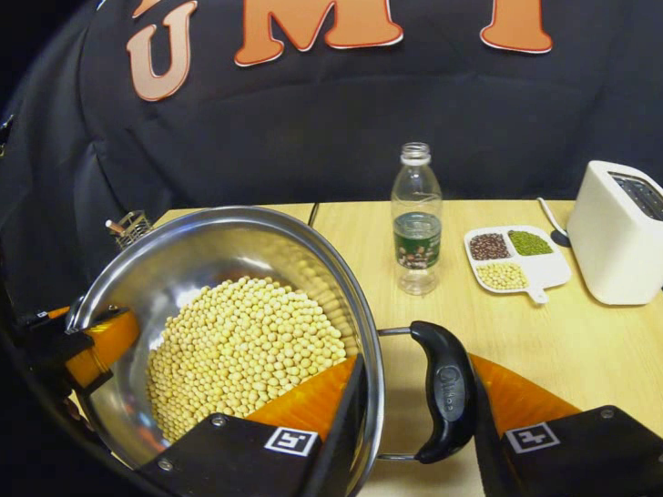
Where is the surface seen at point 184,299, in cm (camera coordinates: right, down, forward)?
(-14.4, 5.5, 25.2)

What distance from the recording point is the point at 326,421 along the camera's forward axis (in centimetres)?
8.2

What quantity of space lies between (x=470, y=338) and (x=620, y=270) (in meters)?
0.225

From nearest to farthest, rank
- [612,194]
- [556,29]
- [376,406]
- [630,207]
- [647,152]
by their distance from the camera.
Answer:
[376,406]
[630,207]
[612,194]
[556,29]
[647,152]

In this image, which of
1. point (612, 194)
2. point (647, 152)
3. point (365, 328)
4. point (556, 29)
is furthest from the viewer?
point (647, 152)

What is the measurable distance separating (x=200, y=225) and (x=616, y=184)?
50.3 centimetres

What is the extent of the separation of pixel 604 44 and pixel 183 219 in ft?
2.700

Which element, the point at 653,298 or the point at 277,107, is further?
the point at 277,107

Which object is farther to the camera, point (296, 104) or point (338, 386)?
point (296, 104)

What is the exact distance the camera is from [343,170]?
25.66 inches

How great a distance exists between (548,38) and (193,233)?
71.0 centimetres

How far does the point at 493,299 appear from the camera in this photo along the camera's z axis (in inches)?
13.74

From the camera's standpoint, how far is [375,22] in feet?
1.297

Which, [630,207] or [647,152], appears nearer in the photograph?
[630,207]

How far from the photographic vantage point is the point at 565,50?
0.313 meters

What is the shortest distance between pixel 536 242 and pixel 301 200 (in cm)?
54.8

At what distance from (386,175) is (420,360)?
0.476 metres

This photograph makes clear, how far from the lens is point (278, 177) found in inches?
27.25

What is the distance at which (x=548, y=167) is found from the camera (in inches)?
20.17

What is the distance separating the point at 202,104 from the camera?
56.1 centimetres

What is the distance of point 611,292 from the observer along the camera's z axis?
0.249 meters

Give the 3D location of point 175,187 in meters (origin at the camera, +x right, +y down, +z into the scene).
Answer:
(-0.476, -0.189, 0.761)

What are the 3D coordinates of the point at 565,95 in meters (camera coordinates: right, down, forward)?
(0.470, -0.376, 0.385)
